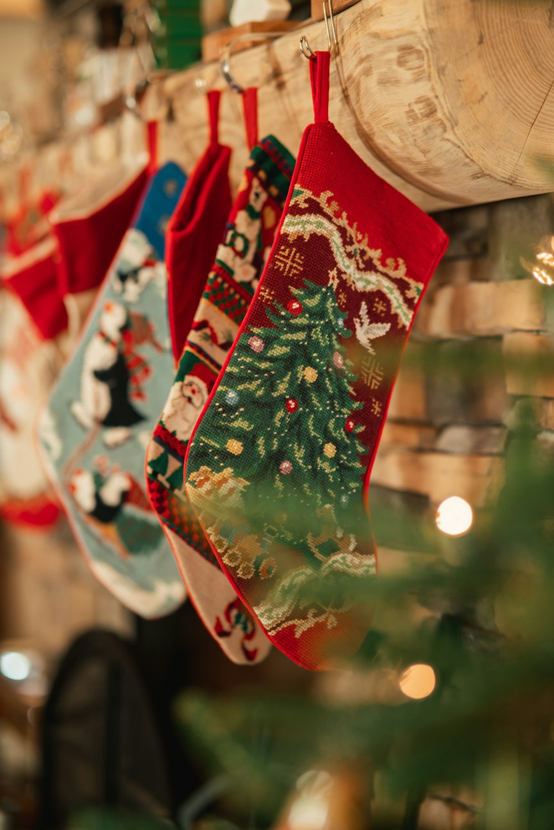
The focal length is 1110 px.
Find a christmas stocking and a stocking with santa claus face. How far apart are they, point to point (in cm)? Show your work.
Christmas stocking: at (311, 397), depth ≈ 90.6 cm
Stocking with santa claus face: at (201, 381), depth ≈ 95.3 cm
Gap across the image ≈ 9.4 cm
Depth gap = 95.3 − 90.6 = 4.7 cm
Total distance = √(gap across the image² + depth gap²) = √(9.4² + 4.7²) = 10.5 cm
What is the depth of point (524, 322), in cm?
99.4
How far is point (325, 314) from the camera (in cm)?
91.1
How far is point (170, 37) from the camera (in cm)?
128.9
